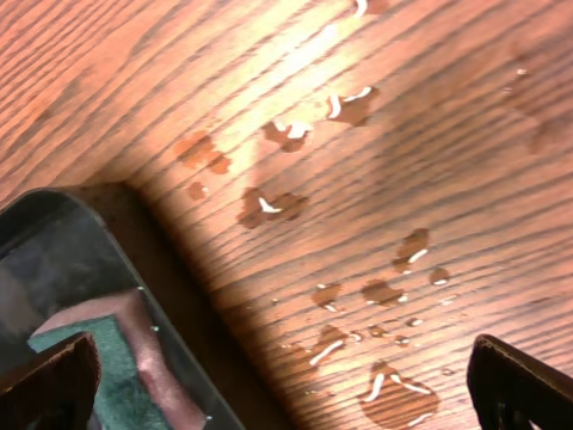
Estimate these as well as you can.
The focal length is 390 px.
Prompt: lateral offset of the black tray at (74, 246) from the gripper fingers, in m?
Response: 0.110 to the left

Prompt: how far from the green sponge are the gripper tips right now
Use m.
Response: 0.142

Prompt: I need the approach-axis distance from the fingertips to the black tray. Use m.
Response: 0.105

